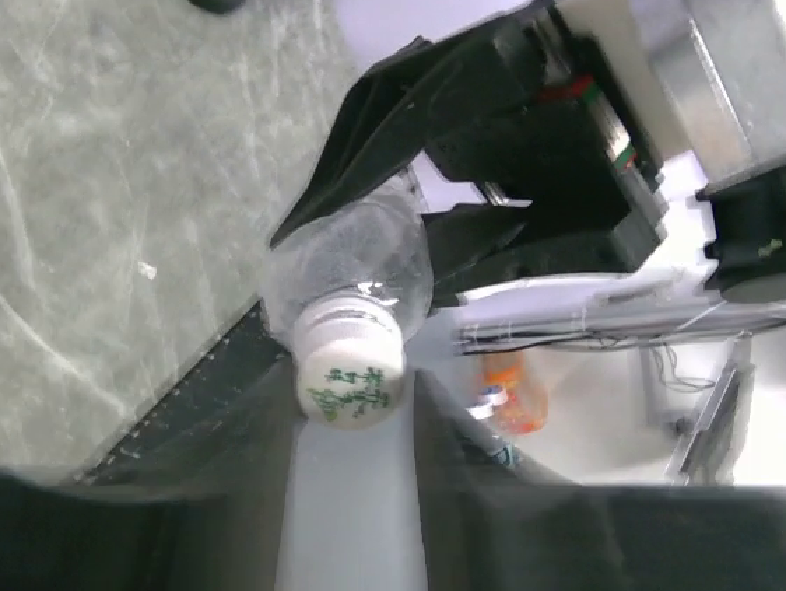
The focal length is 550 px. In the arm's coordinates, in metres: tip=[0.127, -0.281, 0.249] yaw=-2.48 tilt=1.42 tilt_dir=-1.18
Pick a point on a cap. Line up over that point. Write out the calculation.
Cap: at (347, 352)
Where the gripper would land: (356, 375)
Error right in the picture ≈ -0.012 m
Error up in the picture ≈ 0.002 m
Picture right, in the arm's axes = (cos(yaw), sin(yaw)) = (cos(-2.48), sin(-2.48)) = (-0.789, -0.614)
Picture up, in the arm's axes = (-sin(yaw), cos(yaw)) = (0.614, -0.789)
Move = error right × picture right + error up × picture up = -0.012 × (-0.789, -0.614) + 0.002 × (0.614, -0.789) = (0.011, 0.006) m
Goal = tip + move = (0.127, -0.281) + (0.011, 0.006) = (0.138, -0.275) m
Length of the move = √(0.011² + 0.006²) = 0.013 m
Lined up before moving (within 0.02 m)? 0.013 < 0.02, so yes
